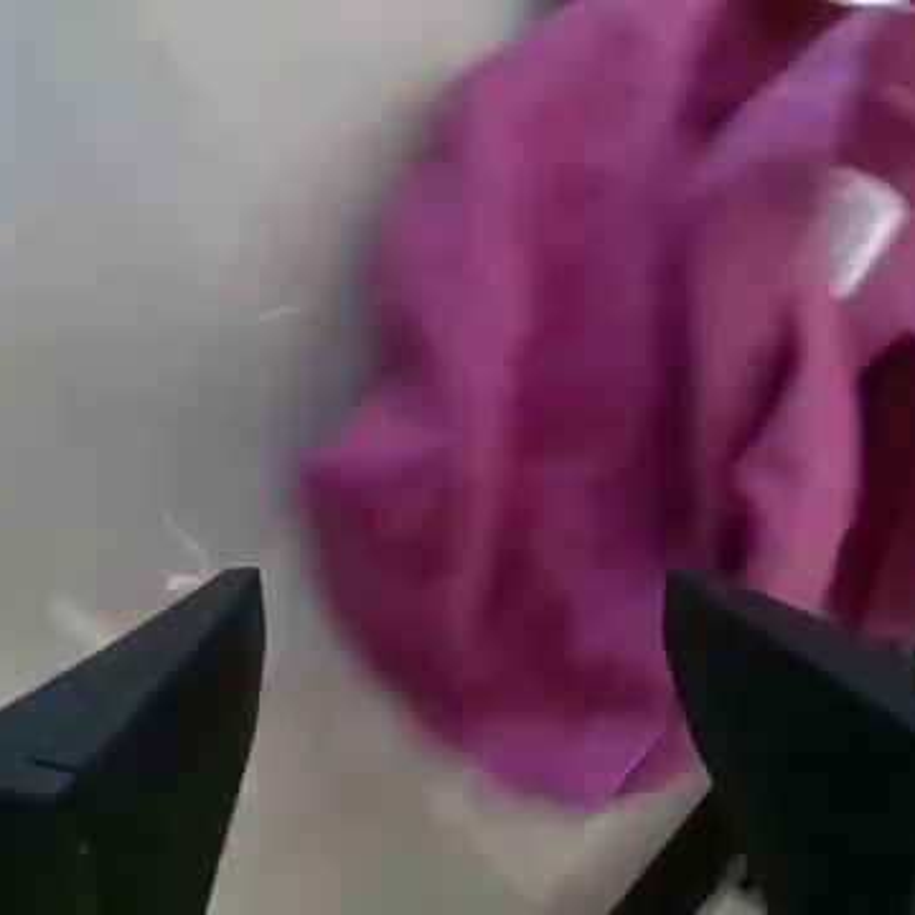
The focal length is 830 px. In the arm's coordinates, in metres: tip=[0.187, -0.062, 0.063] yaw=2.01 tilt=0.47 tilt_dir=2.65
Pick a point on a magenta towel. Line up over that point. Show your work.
Magenta towel: at (684, 382)
Where the gripper would land: (338, 531)
Gap right in the image ≈ 0.068 m
Gap up in the image ≈ 0.030 m
Image right, in the arm's axes = (cos(yaw), sin(yaw)) = (cos(2.01), sin(2.01)) = (-0.425, 0.905)
Image up, in the arm's axes = (-sin(yaw), cos(yaw)) = (-0.905, -0.425)
Move = gap right × image right + gap up × image up = 0.068 × (-0.425, 0.905) + 0.030 × (-0.905, -0.425) = (-0.056, 0.049) m
New position = tip + move = (0.187, -0.062) + (-0.056, 0.049) = (0.131, -0.013) m
Distance to move = √((-0.056)² + 0.049²) = 0.074 m
Already lined up (within 0.02 m)? 0.074 ≥ 0.02, so no
